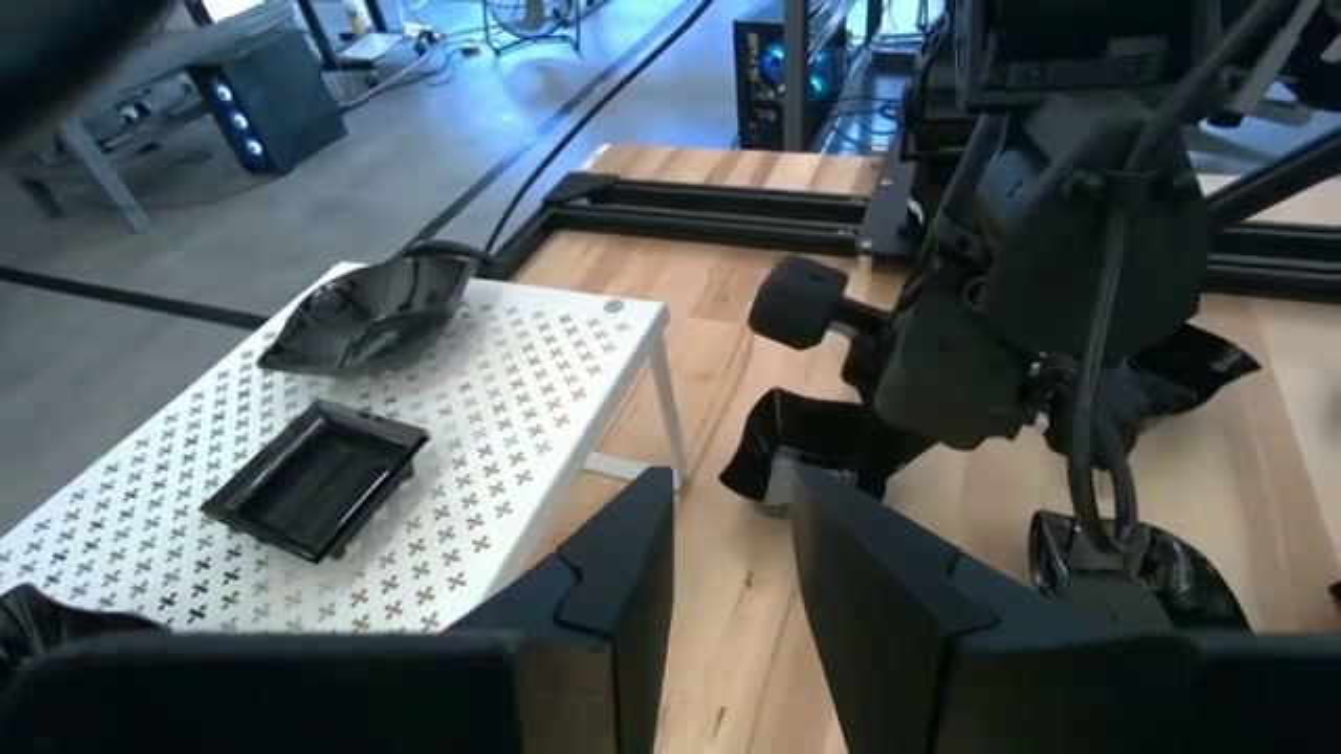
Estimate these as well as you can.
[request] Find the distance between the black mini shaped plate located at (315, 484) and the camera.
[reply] ~26.5 centimetres
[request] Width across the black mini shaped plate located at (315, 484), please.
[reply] ~6.1 centimetres
